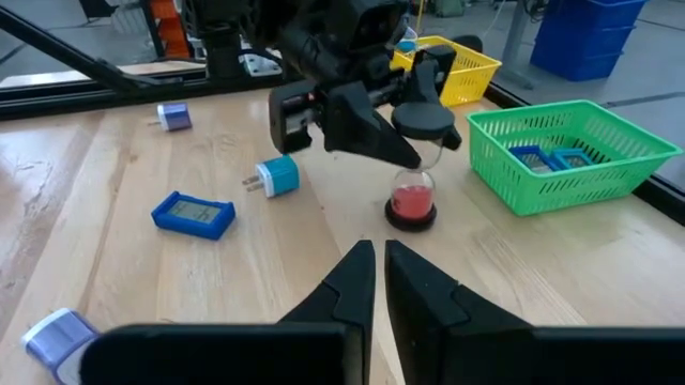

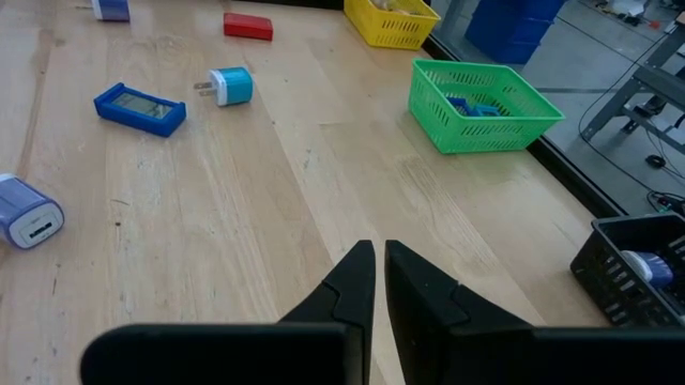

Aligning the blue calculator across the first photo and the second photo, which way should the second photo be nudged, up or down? Down
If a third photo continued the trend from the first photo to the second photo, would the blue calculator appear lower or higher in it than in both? Higher
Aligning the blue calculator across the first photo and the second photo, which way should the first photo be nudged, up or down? Up
